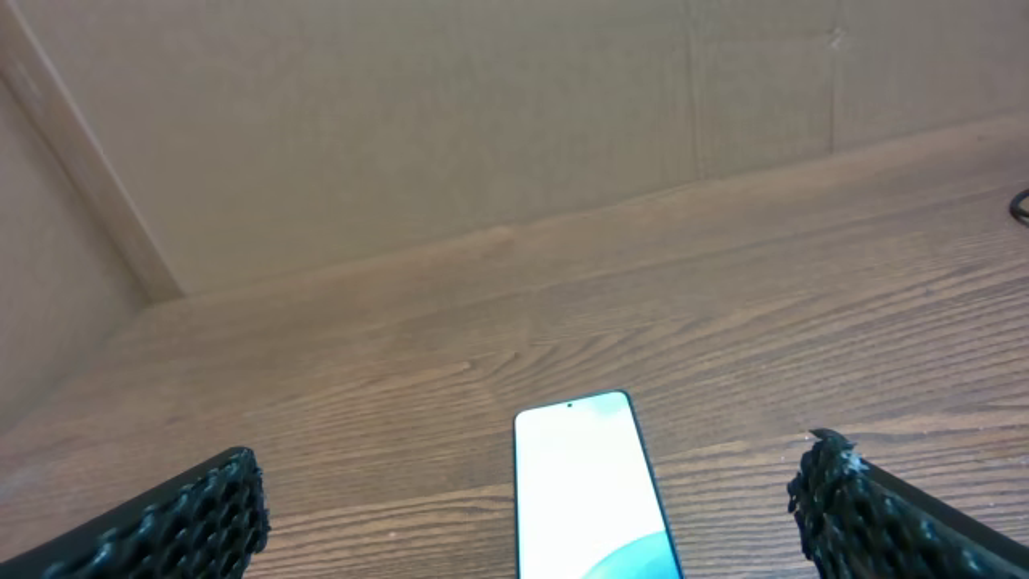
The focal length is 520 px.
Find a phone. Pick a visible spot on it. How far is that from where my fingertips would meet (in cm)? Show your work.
Where the fingertips would meet: pixel (510, 475), depth ≈ 9.5 cm
Phone: pixel (595, 533), depth ≈ 25.2 cm
Forward = object depth - fingertip depth = 25.2 - 9.5 = 15.7 cm
Right of the fingertips ≈ 4.0 cm
Down from the fingertips ≈ 8.4 cm
Distance = √(forward² + right² + down²) = √(15.7² + 4.0² + 8.4²) = 18.2 cm
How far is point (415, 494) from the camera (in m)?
0.311
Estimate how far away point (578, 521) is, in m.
0.259
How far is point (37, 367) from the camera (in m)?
0.560
